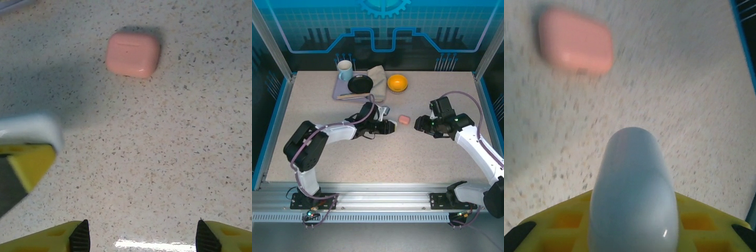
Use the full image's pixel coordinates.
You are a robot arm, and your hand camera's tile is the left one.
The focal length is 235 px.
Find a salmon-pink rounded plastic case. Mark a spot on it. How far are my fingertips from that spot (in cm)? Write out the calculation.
Where the fingertips would meet: pixel (142, 232), depth: about 9.3 cm
Salmon-pink rounded plastic case: pixel (133, 53), depth: about 24.0 cm
Forward = object depth - fingertip depth = 24.0 - 9.3 = 14.7 cm
Right of the fingertips: about -0.7 cm
Down from the fingertips: about -12.9 cm
Straight-line distance = sqrt(forward^2 + right^2 + down^2) = sqrt(14.7^2 + (-0.7)^2 + (-12.9)^2) = 19.6 cm
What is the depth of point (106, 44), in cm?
27.5
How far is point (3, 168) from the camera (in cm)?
17.1
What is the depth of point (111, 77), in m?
0.275
